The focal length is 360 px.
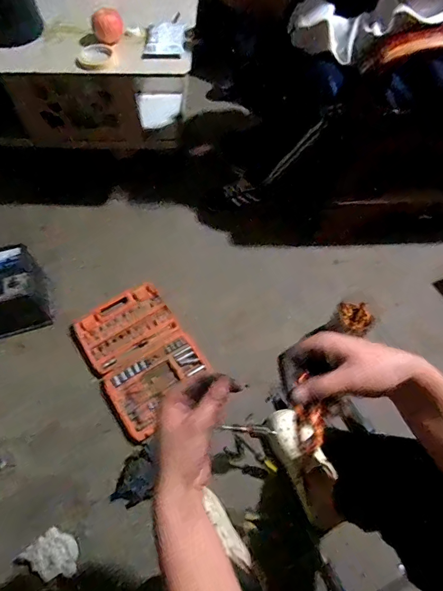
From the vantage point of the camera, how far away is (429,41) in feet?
2.407

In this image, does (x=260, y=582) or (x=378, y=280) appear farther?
(x=378, y=280)

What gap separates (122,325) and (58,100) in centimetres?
74.2

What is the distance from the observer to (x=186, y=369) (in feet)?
3.183

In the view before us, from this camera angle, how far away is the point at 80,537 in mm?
785

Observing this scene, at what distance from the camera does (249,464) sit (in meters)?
0.858

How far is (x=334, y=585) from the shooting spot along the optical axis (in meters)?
0.760

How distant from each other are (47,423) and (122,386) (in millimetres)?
224

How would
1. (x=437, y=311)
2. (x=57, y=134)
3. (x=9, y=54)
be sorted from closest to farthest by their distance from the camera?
(x=9, y=54) < (x=437, y=311) < (x=57, y=134)

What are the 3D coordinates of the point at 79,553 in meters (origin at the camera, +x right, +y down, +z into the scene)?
(-0.303, 0.548, 0.773)

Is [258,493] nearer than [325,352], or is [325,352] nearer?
[325,352]

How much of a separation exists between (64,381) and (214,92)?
1.243 meters

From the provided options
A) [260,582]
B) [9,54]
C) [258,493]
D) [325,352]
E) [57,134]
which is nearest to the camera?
[325,352]

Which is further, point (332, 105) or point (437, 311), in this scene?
point (437, 311)

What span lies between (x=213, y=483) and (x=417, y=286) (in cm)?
84.8

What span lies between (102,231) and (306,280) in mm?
701

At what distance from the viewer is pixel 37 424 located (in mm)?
955

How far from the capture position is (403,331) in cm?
114.4

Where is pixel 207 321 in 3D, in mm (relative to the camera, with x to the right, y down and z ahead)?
(-46, 85, 1182)

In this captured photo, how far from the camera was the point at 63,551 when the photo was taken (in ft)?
2.511

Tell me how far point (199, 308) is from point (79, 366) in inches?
15.80

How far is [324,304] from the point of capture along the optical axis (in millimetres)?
1146

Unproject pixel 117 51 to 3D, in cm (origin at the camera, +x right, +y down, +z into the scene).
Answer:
(-26.0, -60.9, 90.8)
